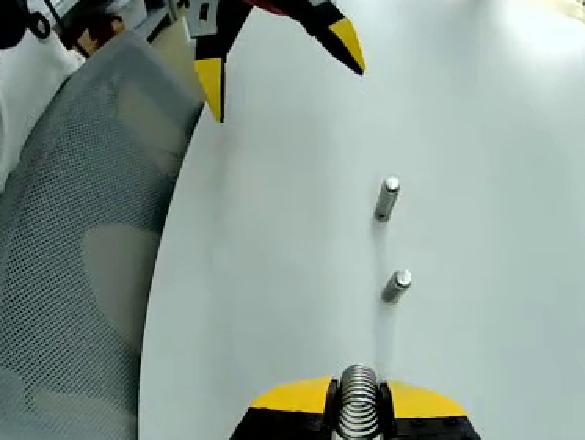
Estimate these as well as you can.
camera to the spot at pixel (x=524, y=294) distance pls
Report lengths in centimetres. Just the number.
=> 26.3
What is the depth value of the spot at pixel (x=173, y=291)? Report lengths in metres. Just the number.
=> 0.303
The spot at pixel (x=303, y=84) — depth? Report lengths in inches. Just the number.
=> 16.2
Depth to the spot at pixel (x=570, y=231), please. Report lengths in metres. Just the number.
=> 0.284
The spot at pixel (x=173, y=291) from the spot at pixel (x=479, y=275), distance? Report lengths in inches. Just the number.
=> 11.6
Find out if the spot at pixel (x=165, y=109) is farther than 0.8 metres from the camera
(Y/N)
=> N
